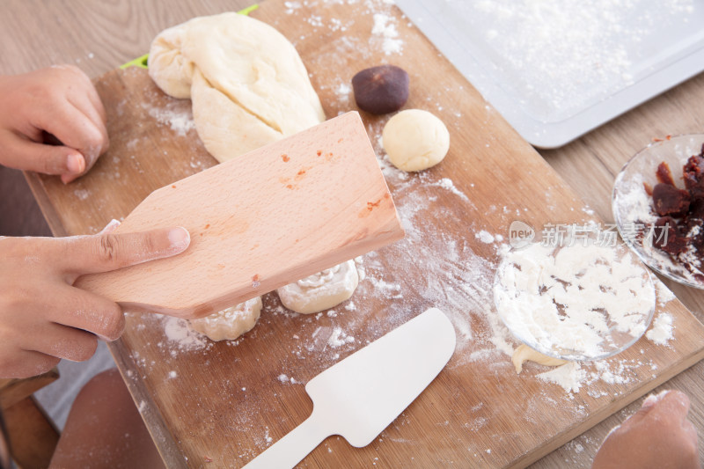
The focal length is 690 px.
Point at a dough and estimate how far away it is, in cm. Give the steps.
Pixel: (235, 81)
Edges: (156, 37), (312, 125)
Size in pixels = sqrt((312 - 156)^2 + (125 - 37)^2) = 179 px
Actual size: about 15.1 cm
Distance = focal length * actual size / size in pixels = 690 * 15.1 / 179 = 58.2 cm
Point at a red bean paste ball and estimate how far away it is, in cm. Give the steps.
Pixel: (381, 89)
Edges: (355, 93), (408, 84)
Size in pixels = sqrt((408 - 355)^2 + (93 - 84)^2) = 54 px
Actual size: about 4.6 cm
Distance = focal length * actual size / size in pixels = 690 * 4.6 / 54 = 58.8 cm
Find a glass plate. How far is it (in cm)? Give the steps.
Pixel: (596, 317)
Edges: (494, 299), (654, 311)
Size in pixels = sqrt((654 - 494)^2 + (311 - 299)^2) = 160 px
Actual size: about 11.3 cm
Distance = focal length * actual size / size in pixels = 690 * 11.3 / 160 = 48.7 cm
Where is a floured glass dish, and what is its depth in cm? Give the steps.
Pixel: (575, 297)
Edges: (494, 289), (654, 306)
Size in pixels = sqrt((654 - 494)^2 + (306 - 289)^2) = 161 px
Actual size: about 11.6 cm
Distance = focal length * actual size / size in pixels = 690 * 11.6 / 161 = 49.7 cm
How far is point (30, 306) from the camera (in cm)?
44.8
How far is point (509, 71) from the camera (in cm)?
63.7
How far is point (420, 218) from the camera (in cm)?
55.4
